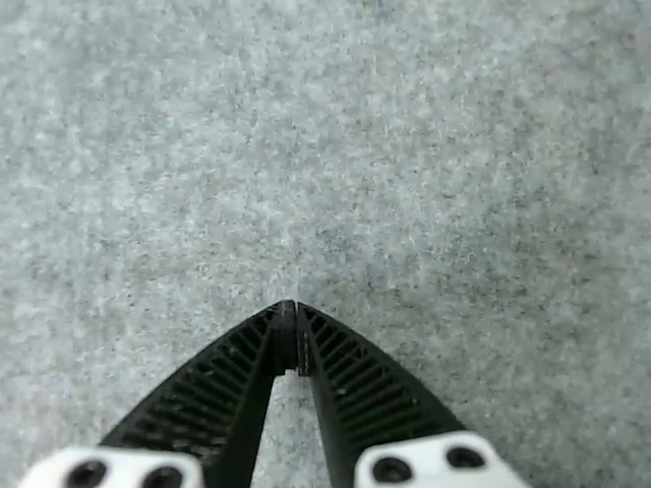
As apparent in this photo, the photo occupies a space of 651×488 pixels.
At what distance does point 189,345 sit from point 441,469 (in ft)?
0.318

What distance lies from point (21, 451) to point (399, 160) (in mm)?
159

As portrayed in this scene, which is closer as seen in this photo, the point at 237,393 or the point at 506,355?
the point at 237,393

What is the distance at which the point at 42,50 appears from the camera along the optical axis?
0.519 feet

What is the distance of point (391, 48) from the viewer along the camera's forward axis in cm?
14.0

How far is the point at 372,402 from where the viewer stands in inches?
3.55

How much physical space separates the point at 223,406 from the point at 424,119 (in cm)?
9.7

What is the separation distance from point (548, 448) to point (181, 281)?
4.66 inches

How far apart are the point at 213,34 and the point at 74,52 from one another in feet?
0.160

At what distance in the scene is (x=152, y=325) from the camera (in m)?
0.150

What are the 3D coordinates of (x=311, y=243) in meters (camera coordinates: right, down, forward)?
(0.000, 0.001, 0.142)

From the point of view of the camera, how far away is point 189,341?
0.148 meters

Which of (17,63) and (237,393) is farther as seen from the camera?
(17,63)

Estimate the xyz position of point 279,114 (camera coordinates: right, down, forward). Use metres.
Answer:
(-0.010, -0.039, 0.145)

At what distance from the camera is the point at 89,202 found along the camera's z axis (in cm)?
15.4

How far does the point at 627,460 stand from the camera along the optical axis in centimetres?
12.5

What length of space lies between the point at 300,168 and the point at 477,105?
5.5cm

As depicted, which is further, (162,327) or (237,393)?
(162,327)

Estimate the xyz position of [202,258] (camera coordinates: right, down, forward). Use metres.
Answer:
(-0.035, 0.006, 0.147)

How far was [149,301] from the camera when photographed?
0.150 meters

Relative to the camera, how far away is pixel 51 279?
0.156 m
